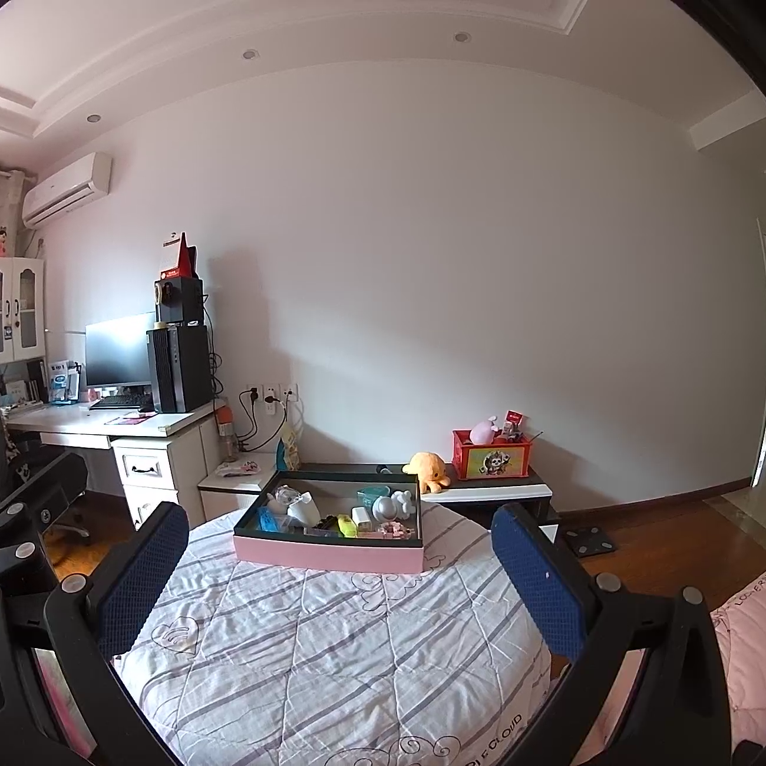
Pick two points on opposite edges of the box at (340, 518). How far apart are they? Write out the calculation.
Real span ≈ 28.8 cm
Endpoints: (246, 510), (421, 525)
Apparent span = √((421 − 246)² + (525 − 510)²) = 176 px
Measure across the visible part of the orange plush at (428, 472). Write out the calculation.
Real span ≈ 17.4 cm
Endpoints: (414, 455), (442, 489)
Apparent span = √((442 − 414)² + (489 − 455)²) = 44 px
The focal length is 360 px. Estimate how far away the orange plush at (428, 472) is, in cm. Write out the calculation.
Distance = focal length × real span / apparent span = 360 × 17.4 / 44 = 142.4 cm
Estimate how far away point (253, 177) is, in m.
1.510
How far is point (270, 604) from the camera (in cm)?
40.1
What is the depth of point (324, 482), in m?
0.695
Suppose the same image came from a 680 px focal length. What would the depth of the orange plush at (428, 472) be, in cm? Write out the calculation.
Distance = focal length × real span / apparent span = 680 × 17.4 / 44 = 268.9 cm
